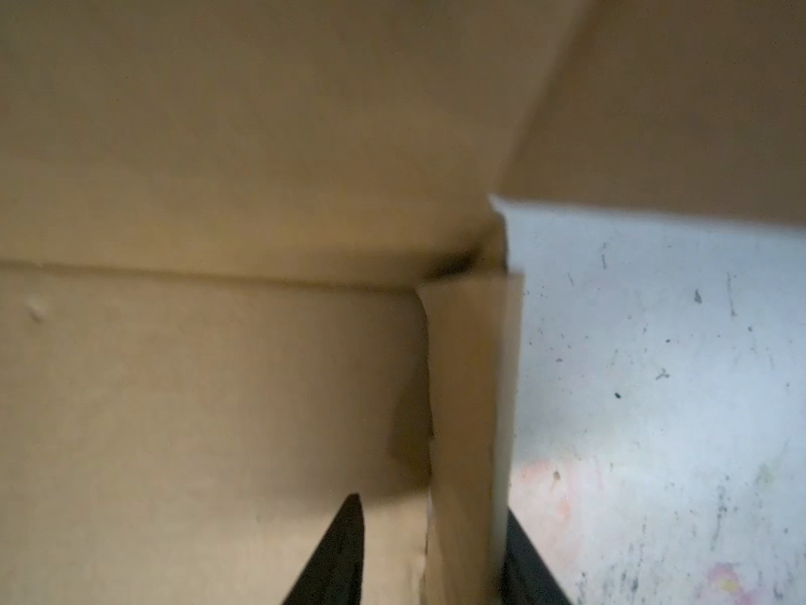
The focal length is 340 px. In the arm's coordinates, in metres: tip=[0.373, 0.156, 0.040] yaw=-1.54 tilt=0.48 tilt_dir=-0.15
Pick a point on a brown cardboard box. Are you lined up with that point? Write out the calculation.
Brown cardboard box: pixel (96, 286)
Where the gripper would land: (408, 470)
Offset right in the image ≈ -0.096 m
Offset up in the image ≈ 0.059 m
Image right, in the arm's axes = (cos(yaw), sin(yaw)) = (cos(-1.54), sin(-1.54)) = (0.031, -1.000)
Image up, in the arm's axes = (-sin(yaw), cos(yaw)) = (1.000, 0.031)
Move = offset right · image right + offset up · image up = -0.096 · (0.031, -1.000) + 0.059 · (1.000, 0.031) = (0.056, 0.098) m
New position = tip + move = (0.373, 0.156) + (0.056, 0.098) = (0.429, 0.254) m
Length of the move = √(0.056² + 0.098²) = 0.113 m
Lined up (within 0.02 m)? 0.113 ≥ 0.02, so no
